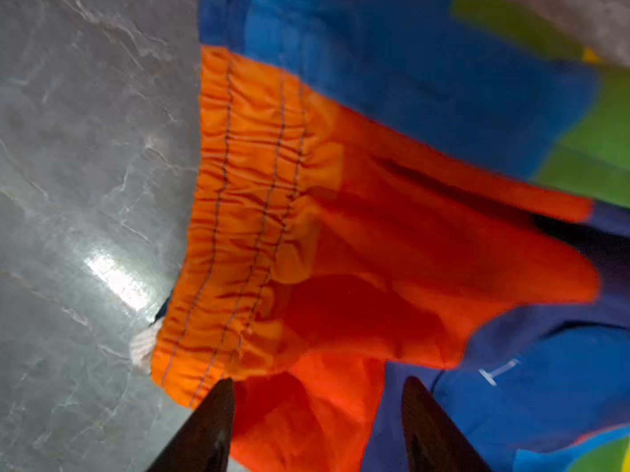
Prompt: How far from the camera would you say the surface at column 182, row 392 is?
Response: About 13.5 cm from the camera.

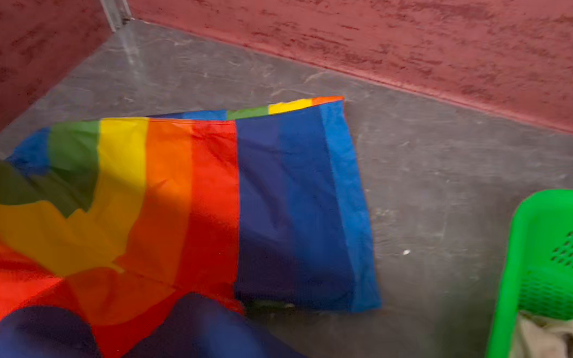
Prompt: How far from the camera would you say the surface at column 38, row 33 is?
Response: About 68.7 cm from the camera.

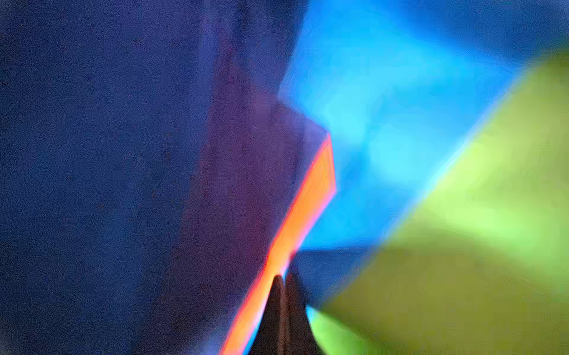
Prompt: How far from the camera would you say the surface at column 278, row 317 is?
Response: About 6.8 cm from the camera.

